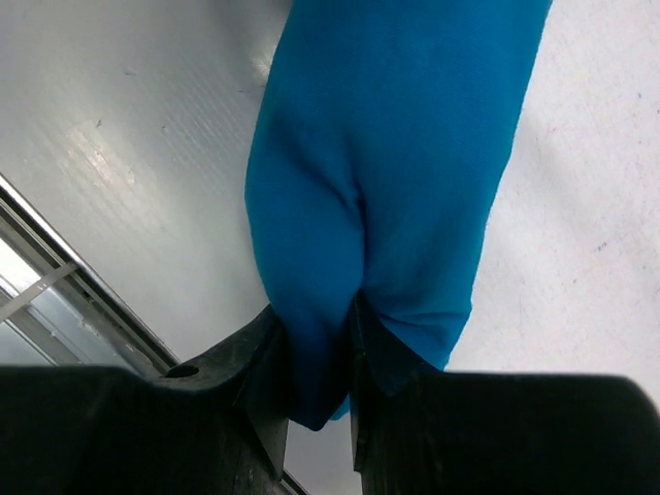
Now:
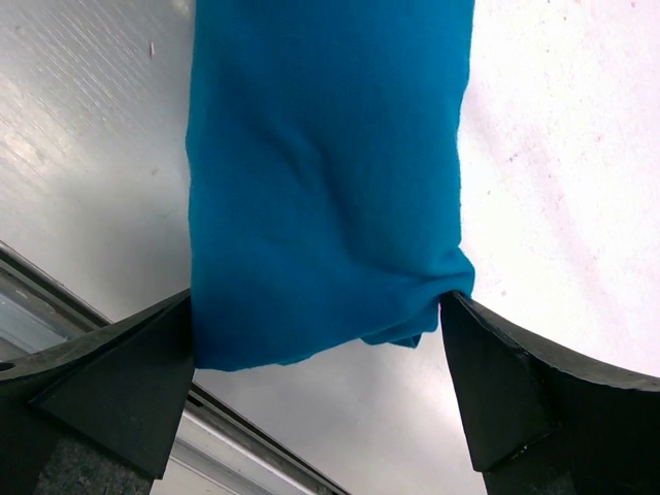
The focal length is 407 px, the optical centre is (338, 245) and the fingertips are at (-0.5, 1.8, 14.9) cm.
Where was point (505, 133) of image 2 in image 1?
[593, 222]
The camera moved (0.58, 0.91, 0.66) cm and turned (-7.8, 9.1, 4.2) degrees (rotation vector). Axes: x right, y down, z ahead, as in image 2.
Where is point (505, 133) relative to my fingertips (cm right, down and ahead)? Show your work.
In image 1: (593, 222)
Lens distortion: small
With the camera's turn undone = (593, 222) rotated by (7.8, -9.1, -4.2) degrees = (510, 154)
Parallax in y = 154 - 133 = 21 px
Pixels from centre = 154 - 245 = -91 px
Depth = (focal length * move down - pixels from centre * move ahead) / parallax = (407 * 0.91 - (-91) * 0.66) / 21 = (370.37 - (-60.06)) / 21 = 430.43 / 21 = 20.5 cm
Right of the camera = (x - centre x) * depth / focal length = (505 - 338) * 20.5 / 407 = 8.4 cm
Down from the camera = (y - centre y) * depth / focal length = (133 - 245) * 20.5 / 407 = -5.6 cm
Offset = (right, down, depth) - fingertips = (8.4, -5.6, 20.5) - (-0.5, 1.8, 14.9) = (8.9, -7.4, 5.6) cm
Between the fingers? no
